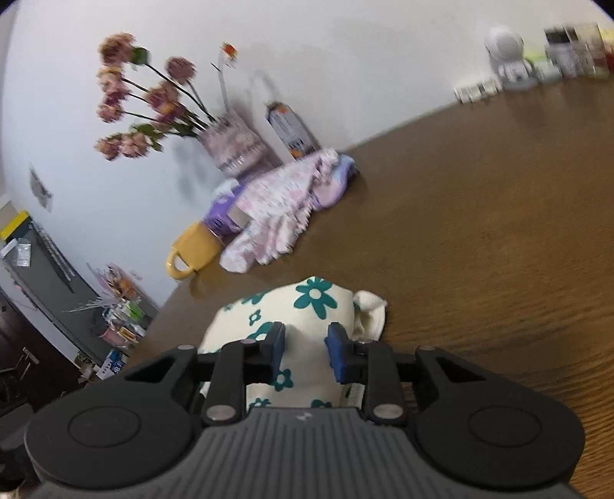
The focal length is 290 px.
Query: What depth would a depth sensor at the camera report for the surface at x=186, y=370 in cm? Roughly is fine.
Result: 7
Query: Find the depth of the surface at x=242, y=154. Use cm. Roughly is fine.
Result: 66
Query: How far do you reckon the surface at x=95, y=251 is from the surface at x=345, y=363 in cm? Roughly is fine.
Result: 218
